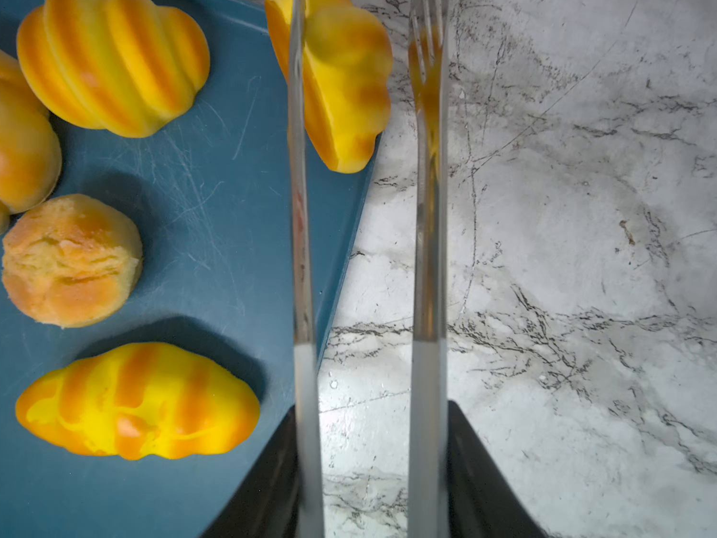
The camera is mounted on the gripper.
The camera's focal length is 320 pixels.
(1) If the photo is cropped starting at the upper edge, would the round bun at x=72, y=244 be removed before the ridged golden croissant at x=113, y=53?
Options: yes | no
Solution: no
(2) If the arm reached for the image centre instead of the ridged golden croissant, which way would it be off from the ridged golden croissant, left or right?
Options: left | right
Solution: right
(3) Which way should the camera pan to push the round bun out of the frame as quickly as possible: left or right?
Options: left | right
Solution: right
